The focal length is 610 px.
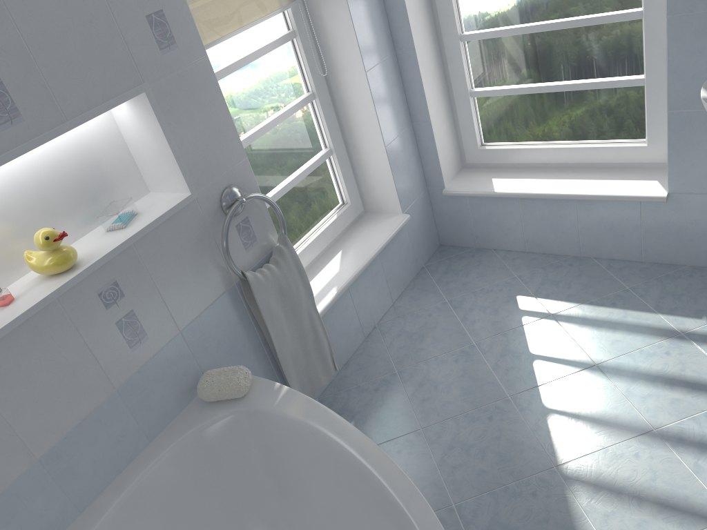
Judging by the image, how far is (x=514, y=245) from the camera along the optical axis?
2.91 m

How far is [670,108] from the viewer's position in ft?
7.19

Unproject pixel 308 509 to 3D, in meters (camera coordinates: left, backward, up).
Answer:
(0.13, -1.79, -0.72)

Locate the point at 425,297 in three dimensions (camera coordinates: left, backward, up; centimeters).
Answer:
(-33, -281, -15)

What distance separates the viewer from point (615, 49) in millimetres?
2375

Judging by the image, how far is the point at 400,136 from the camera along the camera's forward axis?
275 cm

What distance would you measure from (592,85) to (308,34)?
1.17 m

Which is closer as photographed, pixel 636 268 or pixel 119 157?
pixel 119 157

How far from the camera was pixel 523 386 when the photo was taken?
2196 millimetres

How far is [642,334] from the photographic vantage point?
225 centimetres

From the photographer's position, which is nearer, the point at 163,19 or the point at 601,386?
the point at 163,19

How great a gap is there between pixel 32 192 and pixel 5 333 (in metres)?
0.42

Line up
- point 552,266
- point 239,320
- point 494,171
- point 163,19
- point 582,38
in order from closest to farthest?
point 163,19 < point 239,320 < point 582,38 < point 552,266 < point 494,171

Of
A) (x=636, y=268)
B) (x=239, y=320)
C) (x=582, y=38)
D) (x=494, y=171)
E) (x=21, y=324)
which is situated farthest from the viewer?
(x=494, y=171)

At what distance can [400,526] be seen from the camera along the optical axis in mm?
1417

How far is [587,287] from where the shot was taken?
2556 millimetres

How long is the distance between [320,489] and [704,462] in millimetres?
1108

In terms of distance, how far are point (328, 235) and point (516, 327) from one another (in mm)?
886

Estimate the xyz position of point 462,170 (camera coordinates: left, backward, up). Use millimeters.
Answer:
(-540, -3038, 468)

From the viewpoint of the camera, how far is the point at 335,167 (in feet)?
8.92

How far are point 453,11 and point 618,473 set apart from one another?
1.92 metres

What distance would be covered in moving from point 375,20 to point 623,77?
1.01 m

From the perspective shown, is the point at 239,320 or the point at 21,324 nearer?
the point at 21,324
